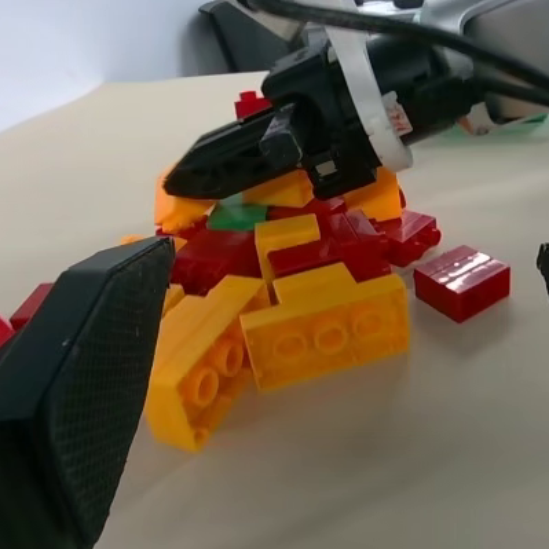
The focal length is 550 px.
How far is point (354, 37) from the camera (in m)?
0.192
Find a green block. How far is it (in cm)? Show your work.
Location: (229, 216)
Endpoints: (209, 217), (266, 217)
Span in the image = 266 - 209 = 57 px
True span ≈ 2.8 cm
Distance from the camera = focal length × true span / span in the image = 550 × 2.8 / 57 = 27.0 cm
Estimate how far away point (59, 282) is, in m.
0.073
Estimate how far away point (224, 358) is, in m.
0.191
